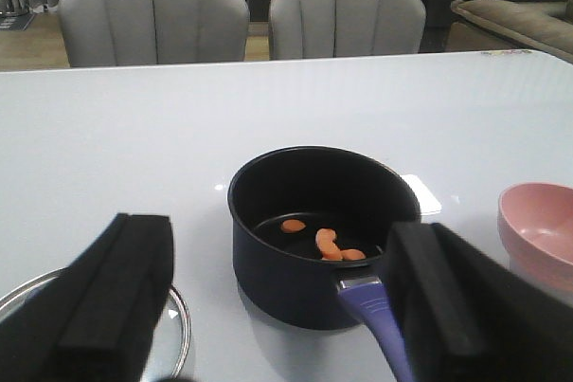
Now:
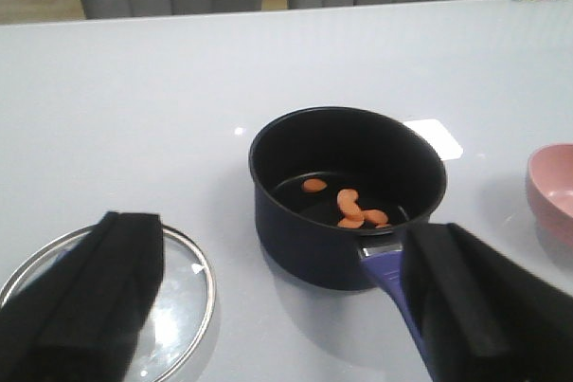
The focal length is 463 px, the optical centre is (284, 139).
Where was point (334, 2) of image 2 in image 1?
[315, 56]
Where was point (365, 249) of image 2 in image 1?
[342, 282]
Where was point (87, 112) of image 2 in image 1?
[67, 155]
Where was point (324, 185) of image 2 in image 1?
[303, 225]
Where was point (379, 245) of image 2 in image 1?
[356, 278]
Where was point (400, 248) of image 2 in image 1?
[376, 280]
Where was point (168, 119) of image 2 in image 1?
[148, 162]
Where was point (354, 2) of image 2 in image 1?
[334, 55]
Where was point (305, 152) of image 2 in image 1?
[284, 192]
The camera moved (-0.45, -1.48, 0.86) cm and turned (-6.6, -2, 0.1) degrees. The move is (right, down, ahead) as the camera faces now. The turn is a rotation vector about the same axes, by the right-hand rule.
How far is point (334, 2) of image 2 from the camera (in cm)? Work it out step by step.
Same point in image 1: (315, 56)
Lens distortion: small
Corrected for the turn = (315, 56) rotated by (6.6, 2, -0.1) degrees = (332, -1)
Parallax in y = -1 − 2 = -3 px, too small to triangulate
Estimated depth ≈ 136.3 cm
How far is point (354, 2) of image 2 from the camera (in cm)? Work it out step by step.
Same point in image 1: (334, 55)
Lens distortion: small
Corrected for the turn = (334, 55) rotated by (6.6, 2, -0.1) degrees = (352, -2)
Parallax in y = -2 − 2 = -4 px, too small to triangulate
Estimated depth ≈ 139.6 cm
